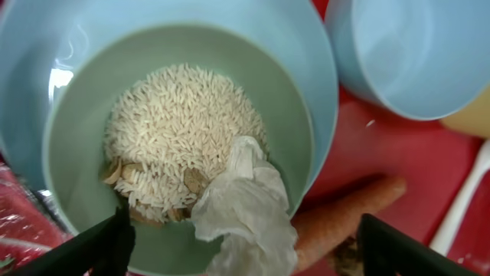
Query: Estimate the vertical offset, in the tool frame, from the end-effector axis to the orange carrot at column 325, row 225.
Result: down 6 centimeters
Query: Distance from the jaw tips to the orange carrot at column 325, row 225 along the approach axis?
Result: 6 centimeters
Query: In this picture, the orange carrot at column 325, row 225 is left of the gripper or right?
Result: right
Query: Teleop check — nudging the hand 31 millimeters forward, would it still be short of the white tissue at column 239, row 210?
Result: no
